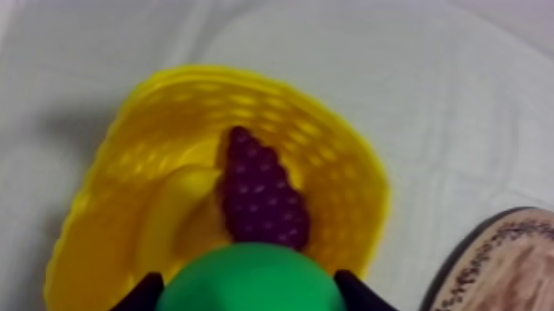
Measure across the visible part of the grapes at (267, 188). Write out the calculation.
Actual size ≈ 6.6 cm
Opposite edges: (219, 182), (299, 192)
Size in the image = √((299 − 219)² + (192 − 182)²) = 81 px
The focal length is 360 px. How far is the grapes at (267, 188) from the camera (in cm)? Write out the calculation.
Depth = focal length × actual size / size in the image = 360 × 6.6 / 81 = 29.3 cm
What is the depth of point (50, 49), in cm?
36.3
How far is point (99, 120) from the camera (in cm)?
34.8
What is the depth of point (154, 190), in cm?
30.5
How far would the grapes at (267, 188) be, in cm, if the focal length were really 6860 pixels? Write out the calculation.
Depth = focal length × actual size / size in the image = 6860 × 6.6 / 81 = 559.0 cm
